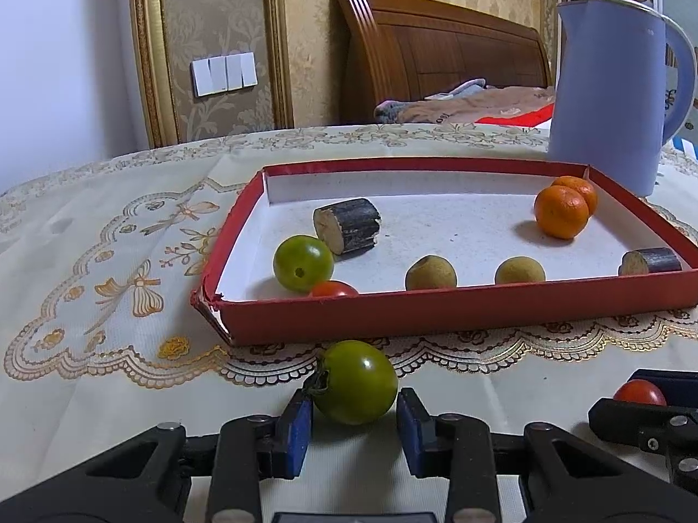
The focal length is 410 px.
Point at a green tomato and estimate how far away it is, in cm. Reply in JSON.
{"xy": [355, 383], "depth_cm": 14.7}
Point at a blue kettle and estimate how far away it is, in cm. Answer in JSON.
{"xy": [611, 89], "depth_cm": 34.6}
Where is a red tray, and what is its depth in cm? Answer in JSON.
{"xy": [468, 313], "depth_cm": 20.0}
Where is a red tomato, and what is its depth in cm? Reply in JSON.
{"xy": [639, 392], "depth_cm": 14.1}
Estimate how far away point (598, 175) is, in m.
0.336
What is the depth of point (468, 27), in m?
1.467
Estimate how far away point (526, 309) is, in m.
0.202
